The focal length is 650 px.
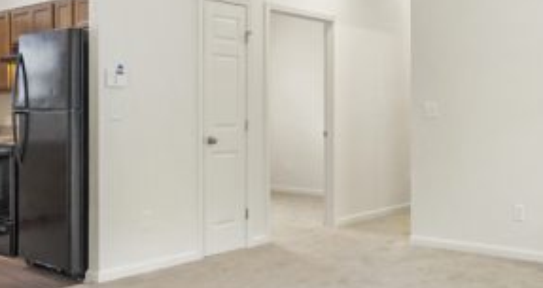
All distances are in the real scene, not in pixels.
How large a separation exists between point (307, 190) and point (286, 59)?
72.5 inches

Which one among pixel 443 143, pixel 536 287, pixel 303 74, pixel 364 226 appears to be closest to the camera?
pixel 536 287

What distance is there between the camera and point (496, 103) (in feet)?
15.8

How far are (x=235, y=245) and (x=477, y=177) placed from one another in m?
1.99

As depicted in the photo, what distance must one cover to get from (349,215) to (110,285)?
104 inches

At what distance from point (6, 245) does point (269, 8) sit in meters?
2.77

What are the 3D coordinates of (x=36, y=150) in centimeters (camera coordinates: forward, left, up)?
(478, 164, -3)

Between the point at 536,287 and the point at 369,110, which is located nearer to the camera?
the point at 536,287

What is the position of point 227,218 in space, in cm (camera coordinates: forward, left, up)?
(524, 33, -58)

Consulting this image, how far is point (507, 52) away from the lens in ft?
15.6

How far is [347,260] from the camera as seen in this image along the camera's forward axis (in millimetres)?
4861

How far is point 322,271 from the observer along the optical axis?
4.54 m

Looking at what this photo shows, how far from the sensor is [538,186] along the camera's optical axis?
15.2 ft

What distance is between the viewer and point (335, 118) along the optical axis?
6099 millimetres

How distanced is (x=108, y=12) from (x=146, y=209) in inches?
53.9

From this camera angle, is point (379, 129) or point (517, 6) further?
point (379, 129)

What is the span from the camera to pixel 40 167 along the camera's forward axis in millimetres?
4747

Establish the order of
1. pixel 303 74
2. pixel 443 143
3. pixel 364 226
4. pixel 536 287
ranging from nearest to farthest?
pixel 536 287, pixel 443 143, pixel 364 226, pixel 303 74

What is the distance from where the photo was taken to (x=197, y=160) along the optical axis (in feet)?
16.3

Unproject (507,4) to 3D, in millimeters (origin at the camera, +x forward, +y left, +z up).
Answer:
(4721, -1801, 1056)

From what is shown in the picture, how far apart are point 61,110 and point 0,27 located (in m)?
2.44

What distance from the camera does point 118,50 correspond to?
444 cm

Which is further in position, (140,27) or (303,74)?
(303,74)
